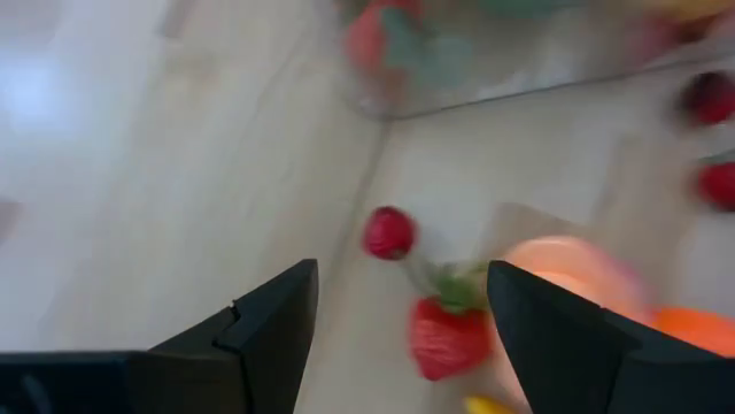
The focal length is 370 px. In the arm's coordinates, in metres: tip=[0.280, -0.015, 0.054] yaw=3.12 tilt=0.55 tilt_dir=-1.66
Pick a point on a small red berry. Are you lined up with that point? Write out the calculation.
Small red berry: at (388, 234)
Spot straight below the gripper: (389, 278)
Offset right in the image ≈ -0.001 m
Offset up in the image ≈ 0.016 m
Image right, in the arm's axes = (cos(yaw), sin(yaw)) = (cos(3.12), sin(3.12)) = (-1.000, 0.022)
Image up, in the arm's axes = (-sin(yaw), cos(yaw)) = (-0.022, -1.000)
Move = offset right · image right + offset up · image up = -0.001 · (-1.000, 0.022) + 0.016 · (-0.022, -1.000) = (0.001, -0.016) m
New position = tip + move = (0.280, -0.015) + (0.001, -0.016) = (0.281, -0.031) m
Length of the move = √(0.001² + (-0.016)²) = 0.016 m
Lined up (within 0.02 m)? 0.016 < 0.02, so yes
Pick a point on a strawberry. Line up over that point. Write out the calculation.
Strawberry: at (442, 337)
Spot straight below the gripper: (389, 278)
Offset right in the image ≈ 0.018 m
Offset up in the image ≈ -0.023 m
Image right, in the arm's axes = (cos(yaw), sin(yaw)) = (cos(3.12), sin(3.12)) = (-1.000, 0.022)
Image up, in the arm's axes = (-sin(yaw), cos(yaw)) = (-0.022, -1.000)
Move = offset right · image right + offset up · image up = 0.018 · (-1.000, 0.022) + (-0.023) · (-0.022, -1.000) = (-0.017, 0.023) m
New position = tip + move = (0.280, -0.015) + (-0.017, 0.023) = (0.263, 0.008) m
Length of the move = √((-0.017)² + 0.023²) = 0.029 m
Lined up before the move (within 0.02 m)? 0.029 ≥ 0.02, so no
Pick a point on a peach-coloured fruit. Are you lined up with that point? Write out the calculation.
Peach-coloured fruit: at (564, 276)
Spot straight below the gripper: (389, 278)
Offset right in the image ≈ 0.060 m
Offset up in the image ≈ -0.001 m
Image right, in the arm's axes = (cos(yaw), sin(yaw)) = (cos(3.12), sin(3.12)) = (-1.000, 0.022)
Image up, in the arm's axes = (-sin(yaw), cos(yaw)) = (-0.022, -1.000)
Move = offset right · image right + offset up · image up = 0.060 · (-1.000, 0.022) + (-0.001) · (-0.022, -1.000) = (-0.060, 0.002) m
New position = tip + move = (0.280, -0.015) + (-0.060, 0.002) = (0.220, -0.013) m
Length of the move = √((-0.060)² + 0.002²) = 0.060 m
Lined up (within 0.02 m)? 0.060 ≥ 0.02, so no
